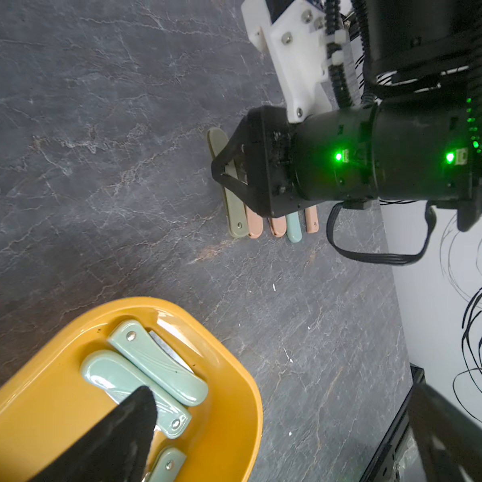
Operator: Please estimate the fingertips' distance from the mustard-yellow storage box at pixel [232, 375]. (in inches) Leave out the unit.
Robot: 5.0
Operator: What direction, left or right, puts the gripper in line with the olive-green fruit knife at pixel [235, 212]?
Robot: left
Operator: how far ahead along the gripper direction is the olive-green fruit knife at pixel [235, 212]
(in inches) Leave out the unit.
Robot: 8.2
